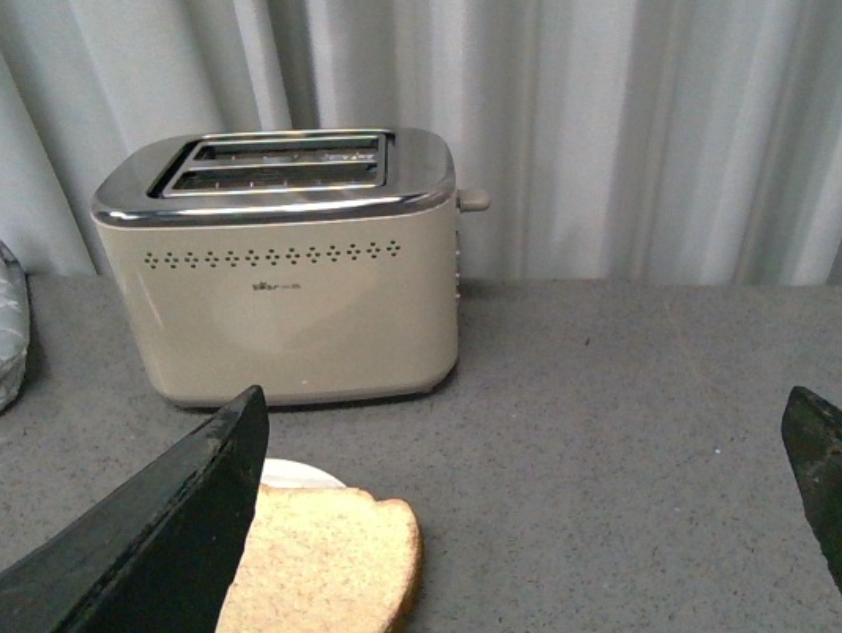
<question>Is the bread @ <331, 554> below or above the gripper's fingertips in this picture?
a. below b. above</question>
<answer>a</answer>
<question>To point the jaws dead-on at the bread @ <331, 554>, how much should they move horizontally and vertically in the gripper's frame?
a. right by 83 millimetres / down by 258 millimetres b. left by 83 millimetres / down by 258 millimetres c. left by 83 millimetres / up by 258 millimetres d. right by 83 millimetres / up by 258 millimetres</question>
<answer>b</answer>
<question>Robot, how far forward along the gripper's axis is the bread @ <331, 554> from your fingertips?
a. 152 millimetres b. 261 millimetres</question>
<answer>a</answer>
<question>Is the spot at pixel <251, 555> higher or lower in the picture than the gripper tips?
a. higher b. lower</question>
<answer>b</answer>
